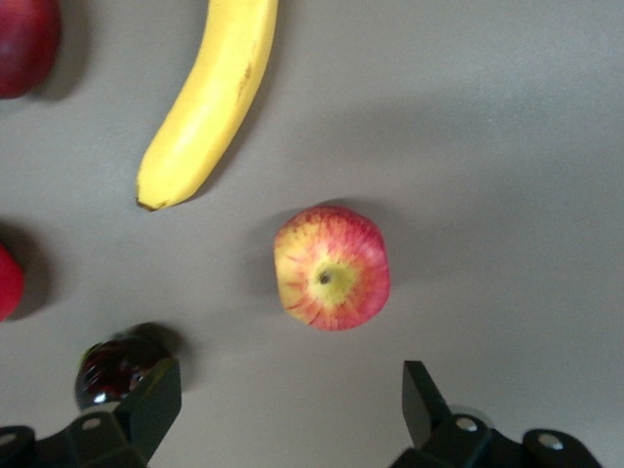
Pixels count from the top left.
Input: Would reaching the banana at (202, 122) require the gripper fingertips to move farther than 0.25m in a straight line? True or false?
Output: False
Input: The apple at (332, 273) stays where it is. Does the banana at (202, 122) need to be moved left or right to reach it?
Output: Right
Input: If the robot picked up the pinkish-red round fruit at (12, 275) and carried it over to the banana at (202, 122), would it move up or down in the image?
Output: Up
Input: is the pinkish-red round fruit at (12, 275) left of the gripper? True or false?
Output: True
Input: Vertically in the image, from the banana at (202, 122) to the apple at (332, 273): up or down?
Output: Down
